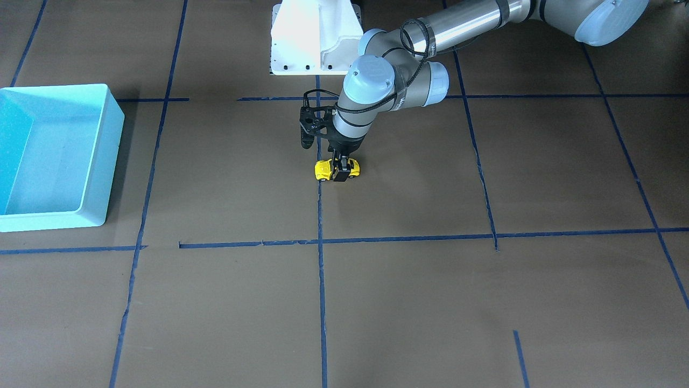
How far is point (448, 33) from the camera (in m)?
0.74
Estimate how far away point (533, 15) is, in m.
0.79
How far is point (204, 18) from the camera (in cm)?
109.2
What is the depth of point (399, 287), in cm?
80.0
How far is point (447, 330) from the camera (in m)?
0.77
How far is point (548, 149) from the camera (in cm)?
96.4
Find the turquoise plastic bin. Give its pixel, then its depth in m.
(61, 146), 0.896 m
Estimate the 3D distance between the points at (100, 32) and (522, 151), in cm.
121.2
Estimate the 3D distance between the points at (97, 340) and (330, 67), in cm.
82.9
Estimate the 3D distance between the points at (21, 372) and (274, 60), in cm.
88.1
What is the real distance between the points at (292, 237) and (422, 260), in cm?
29.3
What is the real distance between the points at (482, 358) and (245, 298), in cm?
49.8
